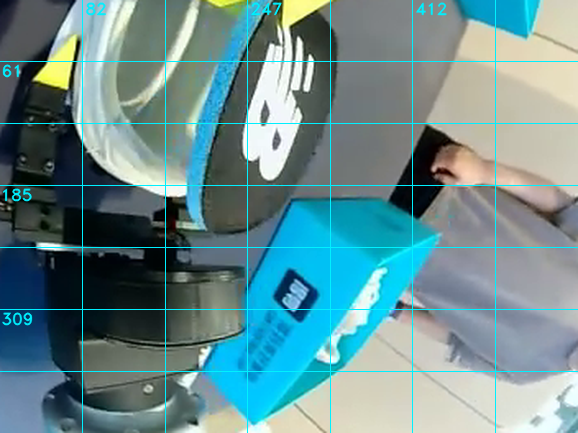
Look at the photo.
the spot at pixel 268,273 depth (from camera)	47.0 cm
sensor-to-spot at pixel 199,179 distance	10.2 cm
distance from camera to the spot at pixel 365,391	195.1 cm
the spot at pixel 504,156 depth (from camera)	145.1 cm
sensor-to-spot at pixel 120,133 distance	12.9 cm
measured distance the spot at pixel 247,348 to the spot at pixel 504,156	153.8 cm
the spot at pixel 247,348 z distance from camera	50.2 cm
